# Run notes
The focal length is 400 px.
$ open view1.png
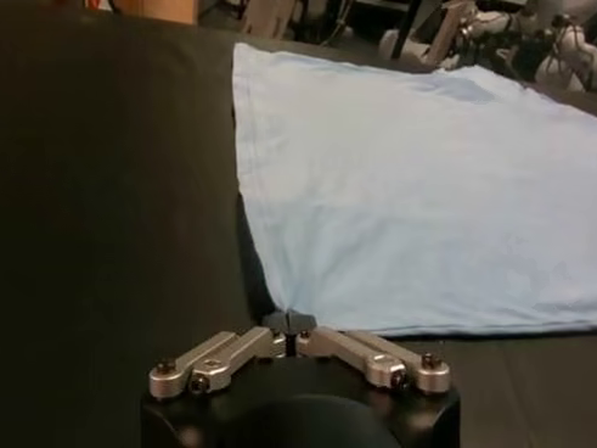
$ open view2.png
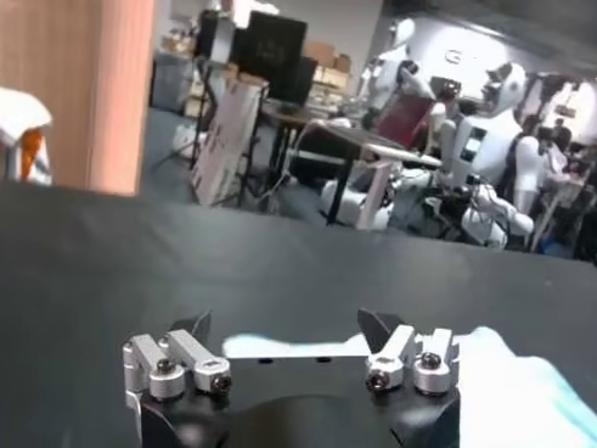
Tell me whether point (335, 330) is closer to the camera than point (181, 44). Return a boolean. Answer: true
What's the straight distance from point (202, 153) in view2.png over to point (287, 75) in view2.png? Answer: 46.5 inches
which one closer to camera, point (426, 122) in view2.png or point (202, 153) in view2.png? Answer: point (426, 122) in view2.png
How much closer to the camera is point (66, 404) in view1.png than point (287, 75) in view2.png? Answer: 75.4 inches
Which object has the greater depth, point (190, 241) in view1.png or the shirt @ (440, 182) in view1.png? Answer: the shirt @ (440, 182) in view1.png
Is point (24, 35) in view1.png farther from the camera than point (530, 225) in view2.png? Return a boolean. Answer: false
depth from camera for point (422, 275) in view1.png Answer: 11.5 inches
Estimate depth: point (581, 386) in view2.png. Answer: 16.1 inches
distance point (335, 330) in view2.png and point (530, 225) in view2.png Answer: 69.6 inches
